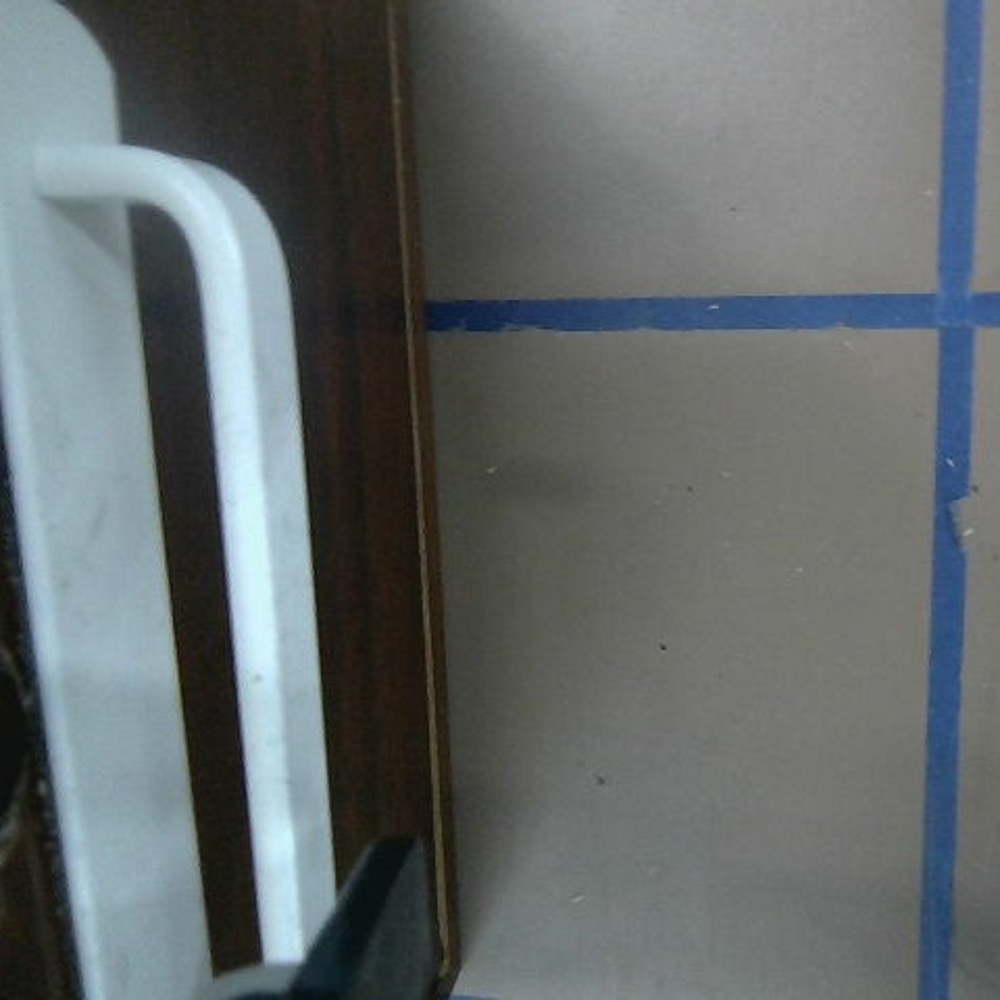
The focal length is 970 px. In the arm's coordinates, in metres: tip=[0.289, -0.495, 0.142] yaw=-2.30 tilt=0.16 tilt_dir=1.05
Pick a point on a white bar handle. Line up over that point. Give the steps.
White bar handle: at (242, 523)
Going straight down, the gripper lands at: (751, 625)
Error right in the picture ≈ -0.065 m
Error up in the picture ≈ 0.059 m
Picture right, in the arm's axes = (cos(yaw), sin(yaw)) = (cos(-2.30), sin(-2.30)) = (-0.666, -0.746)
Picture up, in the arm's axes = (-sin(yaw), cos(yaw)) = (0.746, -0.666)
Move = error right * picture right + error up * picture up = -0.065 * (-0.666, -0.746) + 0.059 * (0.746, -0.666) = (0.087, 0.009) m
Target = tip + move = (0.289, -0.495) + (0.087, 0.009) = (0.376, -0.486) m
Distance to move = sqrt(0.087^2 + 0.009^2) = 0.087 m
Already lined up (within 0.02 m)? 0.087 >= 0.02, so no
